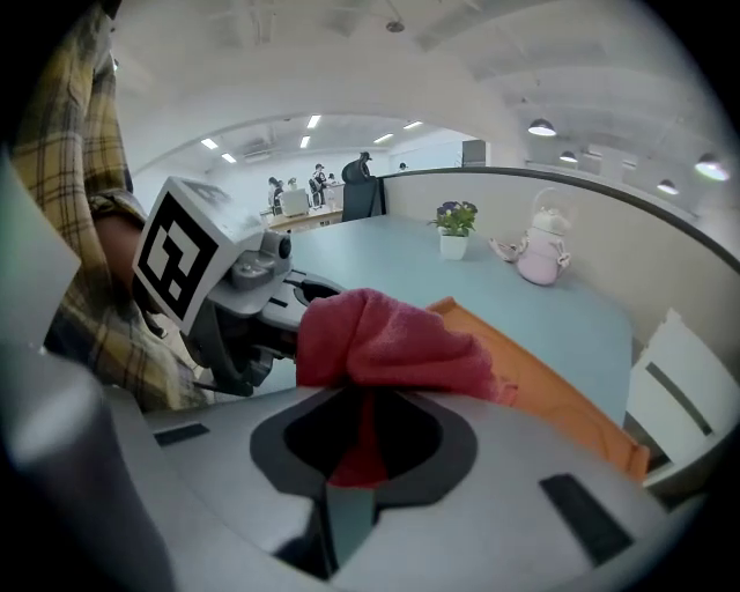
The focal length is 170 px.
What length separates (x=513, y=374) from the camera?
10.7 cm

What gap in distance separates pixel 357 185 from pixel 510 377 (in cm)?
134.5

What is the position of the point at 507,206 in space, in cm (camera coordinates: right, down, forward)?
(44.6, -27.7, 45.4)

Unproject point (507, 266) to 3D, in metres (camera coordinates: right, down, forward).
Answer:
(0.355, -0.062, 0.386)

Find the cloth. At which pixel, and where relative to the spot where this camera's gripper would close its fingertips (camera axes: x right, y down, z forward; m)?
[380,339], offset (0.012, -0.024, -0.006)

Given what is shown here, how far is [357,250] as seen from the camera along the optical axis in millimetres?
556

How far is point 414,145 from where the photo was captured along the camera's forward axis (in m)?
4.477

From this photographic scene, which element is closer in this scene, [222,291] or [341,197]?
[222,291]

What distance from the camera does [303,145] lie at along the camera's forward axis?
4.247 m

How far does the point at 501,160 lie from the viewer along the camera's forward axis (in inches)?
138.14

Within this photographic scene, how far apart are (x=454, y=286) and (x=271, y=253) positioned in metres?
0.330

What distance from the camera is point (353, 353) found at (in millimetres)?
100

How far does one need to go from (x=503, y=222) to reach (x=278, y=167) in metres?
6.227

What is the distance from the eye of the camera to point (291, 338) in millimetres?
101

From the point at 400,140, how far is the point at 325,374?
22.528 ft

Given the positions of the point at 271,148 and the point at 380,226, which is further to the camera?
the point at 271,148

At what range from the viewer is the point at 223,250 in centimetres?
6.4

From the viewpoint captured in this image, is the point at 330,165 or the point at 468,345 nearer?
the point at 468,345

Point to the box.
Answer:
(555, 399)
